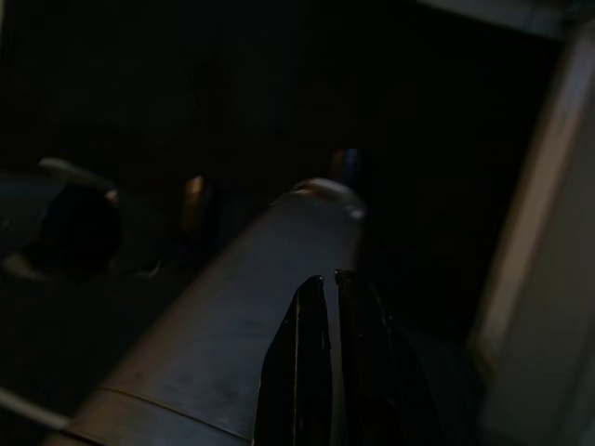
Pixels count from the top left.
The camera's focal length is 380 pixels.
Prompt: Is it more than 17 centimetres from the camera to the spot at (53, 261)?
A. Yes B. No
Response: A

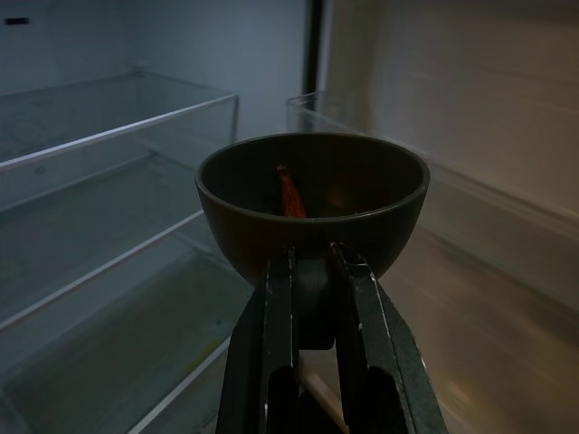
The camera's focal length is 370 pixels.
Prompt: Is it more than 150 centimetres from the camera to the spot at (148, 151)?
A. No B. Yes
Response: A

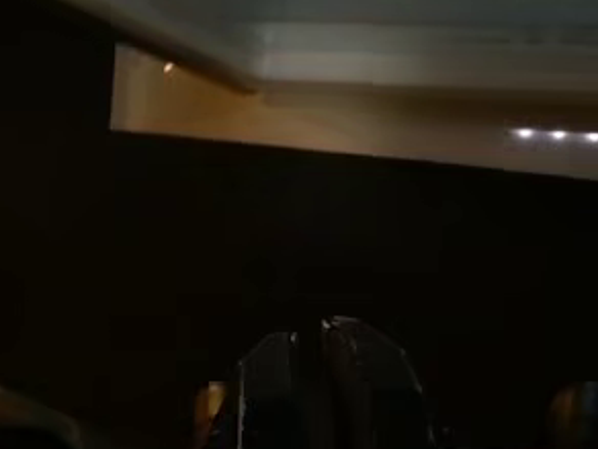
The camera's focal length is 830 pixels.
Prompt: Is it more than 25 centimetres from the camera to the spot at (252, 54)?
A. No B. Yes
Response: B

